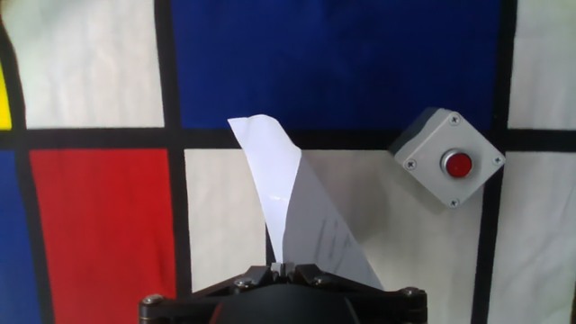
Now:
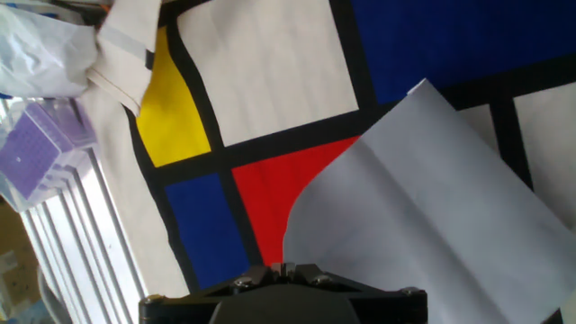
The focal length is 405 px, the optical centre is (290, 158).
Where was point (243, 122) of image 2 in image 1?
[51, 110]
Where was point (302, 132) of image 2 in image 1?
[109, 134]
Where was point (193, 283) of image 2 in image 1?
out of view
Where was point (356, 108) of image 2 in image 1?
[162, 126]
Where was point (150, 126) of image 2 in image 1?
out of view
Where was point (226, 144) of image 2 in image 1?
[29, 126]
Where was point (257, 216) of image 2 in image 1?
[48, 201]
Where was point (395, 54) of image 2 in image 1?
[202, 90]
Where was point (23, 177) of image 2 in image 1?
out of view
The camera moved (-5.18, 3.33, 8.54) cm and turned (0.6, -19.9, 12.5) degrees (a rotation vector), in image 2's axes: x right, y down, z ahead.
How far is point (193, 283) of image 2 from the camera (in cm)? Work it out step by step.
Match in image 1: out of view, so can't triangulate
Depth: about 54.0 cm
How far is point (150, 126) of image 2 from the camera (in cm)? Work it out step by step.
Match in image 1: out of view, so can't triangulate
Depth: about 50.2 cm
